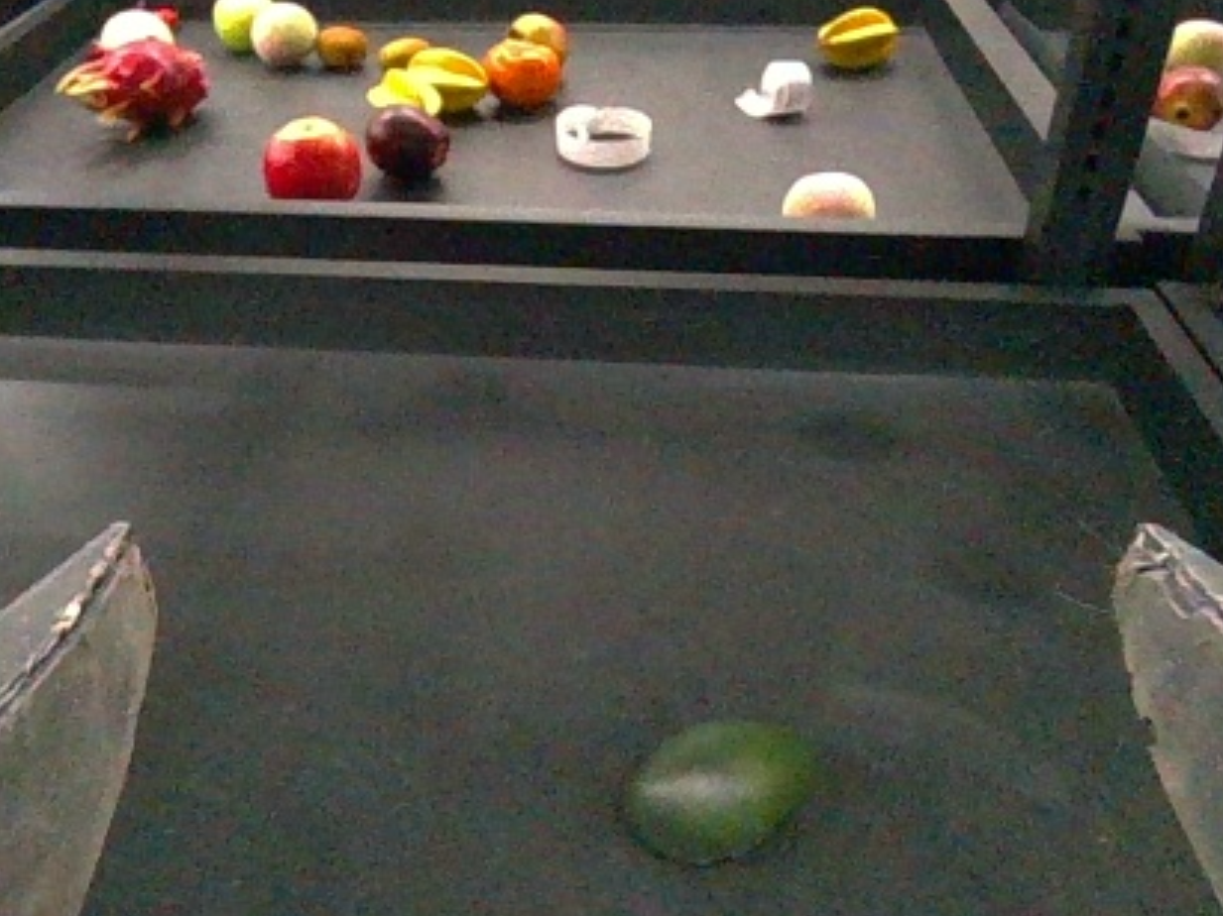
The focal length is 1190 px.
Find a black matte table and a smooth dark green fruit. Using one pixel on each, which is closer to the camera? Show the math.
Black matte table: at (450, 572), depth ≈ 71.5 cm
Smooth dark green fruit: at (724, 789), depth ≈ 53.4 cm
Comparison: 53.4 < 71.5
Closer: smooth dark green fruit
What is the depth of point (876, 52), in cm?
142.1
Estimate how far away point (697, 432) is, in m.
0.82
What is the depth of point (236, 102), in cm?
139.5
